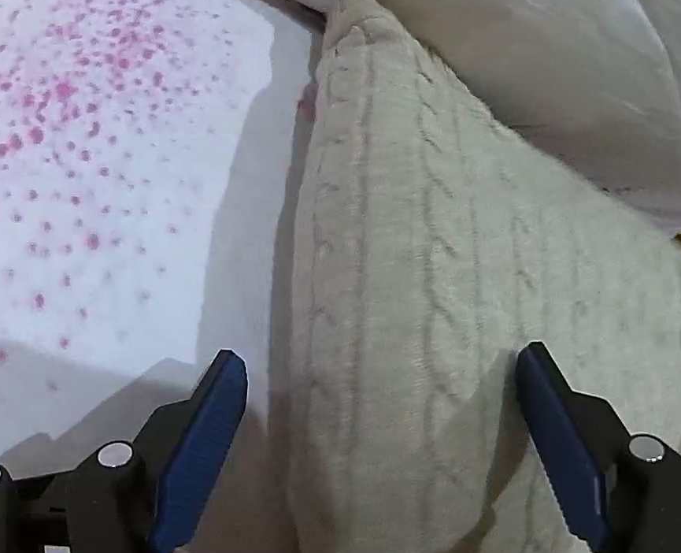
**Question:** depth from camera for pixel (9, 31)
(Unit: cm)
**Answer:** about 11.1 cm

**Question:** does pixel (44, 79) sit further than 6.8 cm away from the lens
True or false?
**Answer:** true

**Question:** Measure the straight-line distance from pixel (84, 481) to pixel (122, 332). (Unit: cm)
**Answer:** about 5.5 cm

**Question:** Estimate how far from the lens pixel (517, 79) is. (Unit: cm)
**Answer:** about 21.8 cm

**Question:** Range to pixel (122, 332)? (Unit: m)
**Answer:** about 0.121 m

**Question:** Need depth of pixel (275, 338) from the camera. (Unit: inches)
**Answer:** about 6.1 in

